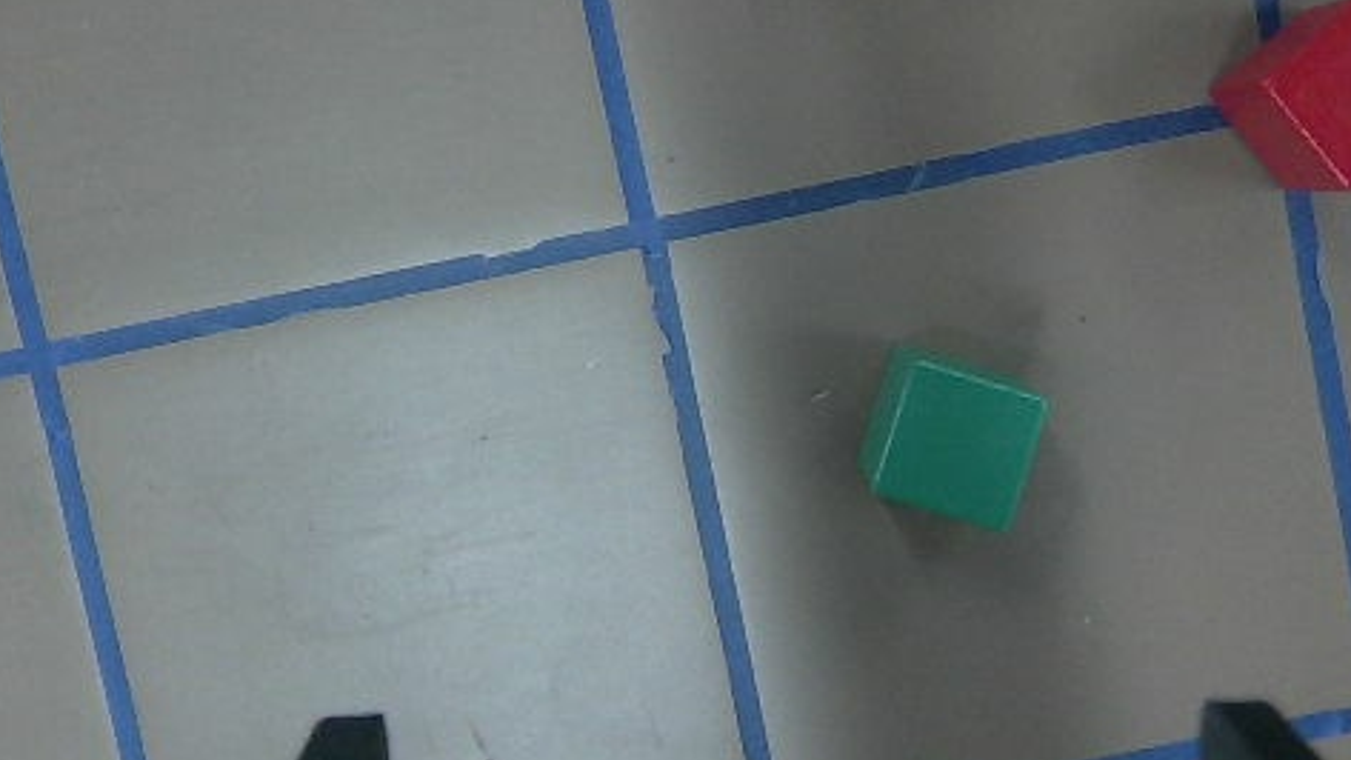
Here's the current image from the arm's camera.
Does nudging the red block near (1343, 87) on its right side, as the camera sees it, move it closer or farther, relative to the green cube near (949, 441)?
Closer
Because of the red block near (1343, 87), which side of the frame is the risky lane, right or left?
Right
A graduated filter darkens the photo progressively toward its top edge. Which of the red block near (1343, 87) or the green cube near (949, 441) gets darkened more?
The red block
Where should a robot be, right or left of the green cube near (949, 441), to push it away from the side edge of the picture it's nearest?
Right
